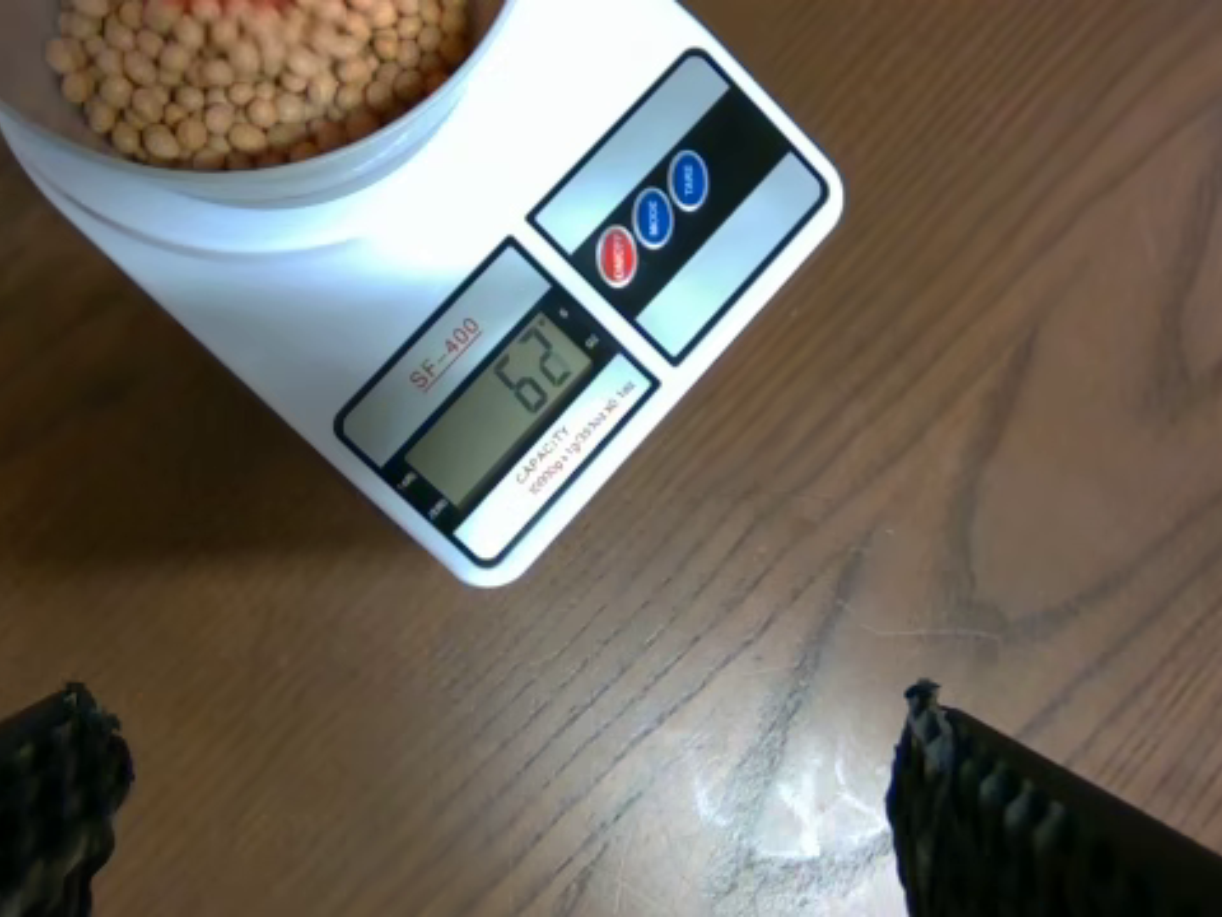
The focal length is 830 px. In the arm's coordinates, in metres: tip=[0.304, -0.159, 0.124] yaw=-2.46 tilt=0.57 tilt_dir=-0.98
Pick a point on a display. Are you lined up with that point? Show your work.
Display: at (540, 368)
Spot straight below the gripper: (485, 638)
Offset right in the picture ≈ 0.013 m
Offset up in the picture ≈ 0.071 m
Picture right, in the arm's axes = (cos(yaw), sin(yaw)) = (cos(-2.46), sin(-2.46)) = (-0.777, -0.630)
Picture up, in the arm's axes = (-sin(yaw), cos(yaw)) = (0.630, -0.777)
Move = offset right × picture right + offset up × picture up = 0.013 × (-0.777, -0.630) + 0.071 × (0.630, -0.777) = (0.035, -0.063) m
Target = tip + move = (0.304, -0.159) + (0.035, -0.063) = (0.339, -0.222) m
Length of the move = √(0.035² + (-0.063)²) = 0.072 m
Lined up (within 0.02 m)? 0.072 ≥ 0.02, so no
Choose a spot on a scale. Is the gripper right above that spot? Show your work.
Scale: at (477, 314)
Spot straight below the gripper: (485, 638)
Offset right in the picture ≈ -0.004 m
Offset up in the picture ≈ 0.084 m
Picture right, in the arm's axes = (cos(yaw), sin(yaw)) = (cos(-2.46), sin(-2.46)) = (-0.777, -0.630)
Picture up, in the arm's axes = (-sin(yaw), cos(yaw)) = (0.630, -0.777)
Move = offset right × picture right + offset up × picture up = -0.004 × (-0.777, -0.630) + 0.084 × (0.630, -0.777) = (0.056, -0.063) m
Target = tip + move = (0.304, -0.159) + (0.056, -0.063) = (0.360, -0.222) m
Length of the move = √(0.056² + (-0.063)²) = 0.084 m
Lined up (within 0.02 m)? 0.084 ≥ 0.02, so no
